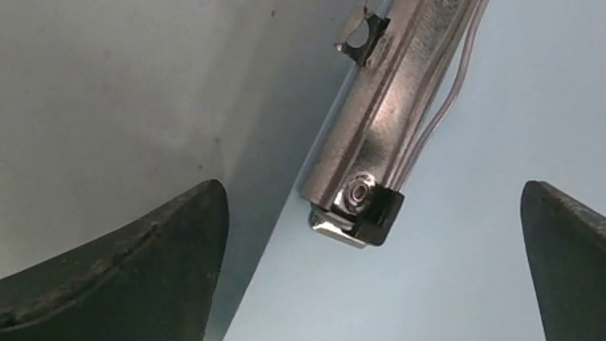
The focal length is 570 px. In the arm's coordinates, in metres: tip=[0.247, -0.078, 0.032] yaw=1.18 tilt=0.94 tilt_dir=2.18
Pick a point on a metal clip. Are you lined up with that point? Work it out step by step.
Metal clip: pixel (375, 142)
Going straight down, the gripper lands at: (357, 190)
Offset right in the image ≈ 0.006 m
Offset up in the image ≈ 0.012 m
Image right, in the arm's axes = (cos(yaw), sin(yaw)) = (cos(1.18), sin(1.18)) = (0.381, 0.925)
Image up, in the arm's axes = (-sin(yaw), cos(yaw)) = (-0.925, 0.381)
Move = offset right × image right + offset up × image up = 0.006 × (0.381, 0.925) + 0.012 × (-0.925, 0.381) = (-0.009, 0.010) m
New position = tip + move = (0.247, -0.078) + (-0.009, 0.010) = (0.238, -0.068) m
Distance to move = √((-0.009)² + 0.010²) = 0.013 m
Lined up (within 0.02 m)? 0.013 < 0.02, so yes
